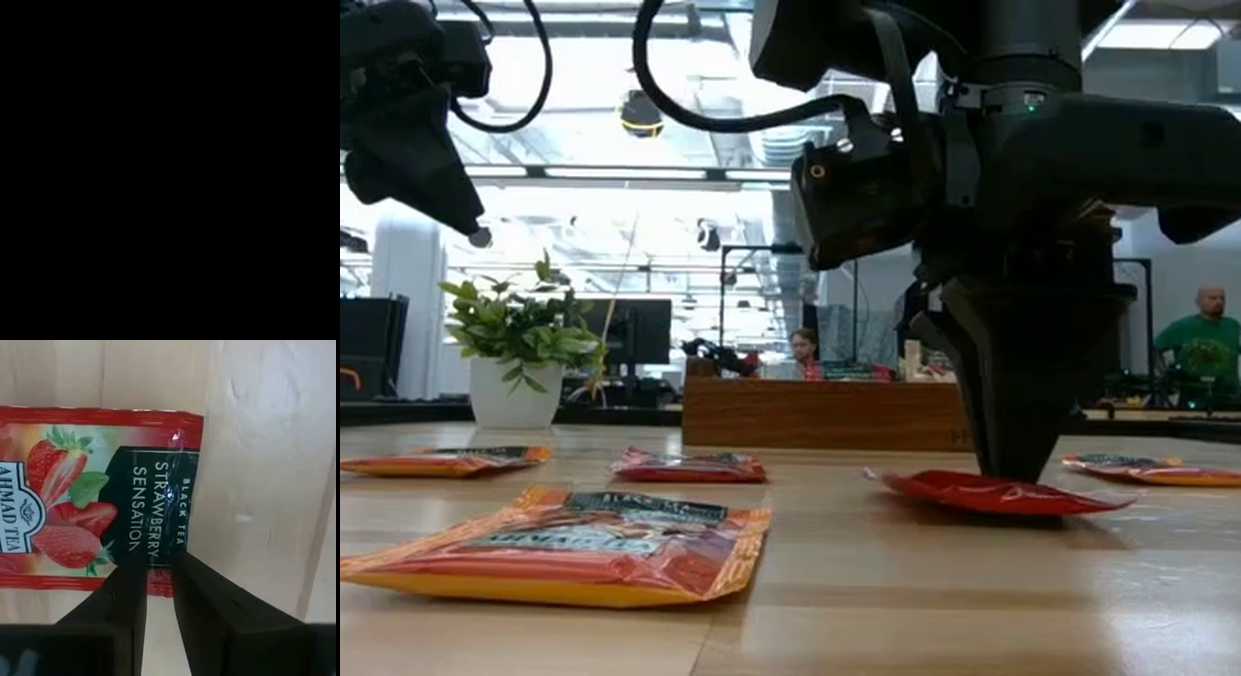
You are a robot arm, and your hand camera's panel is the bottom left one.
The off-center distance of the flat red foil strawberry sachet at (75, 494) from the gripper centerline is 2.6 centimeters left.
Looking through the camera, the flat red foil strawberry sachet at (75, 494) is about 8.9 centimeters away.
